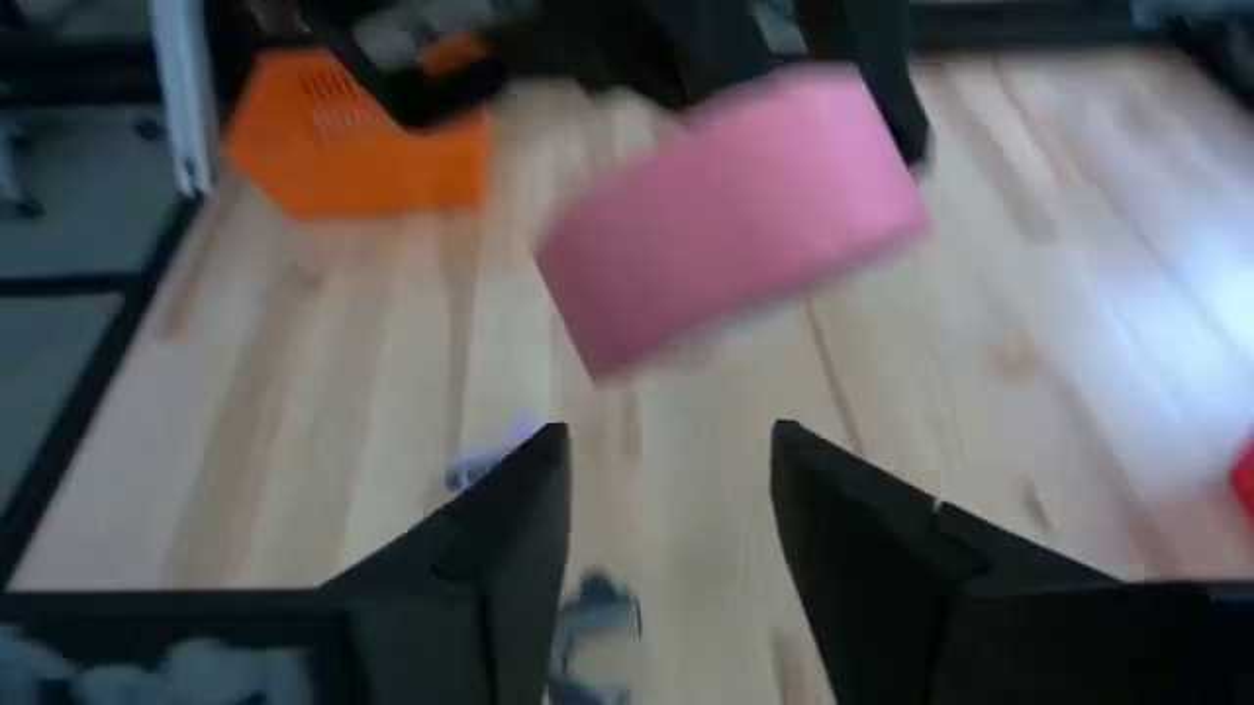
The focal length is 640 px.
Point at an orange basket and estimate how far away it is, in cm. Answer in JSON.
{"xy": [320, 147], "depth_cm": 36.3}
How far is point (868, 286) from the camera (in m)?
0.36
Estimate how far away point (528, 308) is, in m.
0.36
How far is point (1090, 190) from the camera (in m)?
0.41
